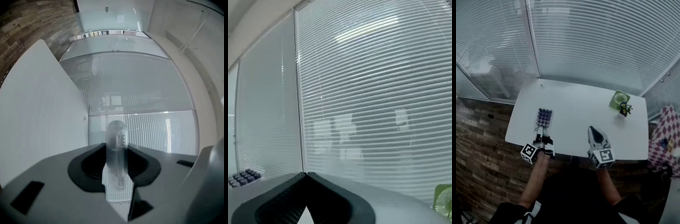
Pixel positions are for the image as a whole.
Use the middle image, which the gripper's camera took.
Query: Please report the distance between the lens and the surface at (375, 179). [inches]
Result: The range from the camera to the surface at (375, 179) is 21.0 inches.
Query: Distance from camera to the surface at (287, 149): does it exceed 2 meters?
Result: no
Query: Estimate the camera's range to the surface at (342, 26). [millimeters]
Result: The depth of the surface at (342, 26) is 668 millimeters.
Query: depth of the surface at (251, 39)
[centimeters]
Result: Along the camera's viewing axis, the surface at (251, 39) is 106.7 centimeters out.
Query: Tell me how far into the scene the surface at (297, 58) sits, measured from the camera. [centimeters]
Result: From the lens, the surface at (297, 58) is about 77.7 centimeters away.
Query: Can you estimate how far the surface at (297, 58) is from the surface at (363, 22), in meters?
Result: In the real scene, the surface at (363, 22) and the surface at (297, 58) are separated by 0.506 meters, point to point.
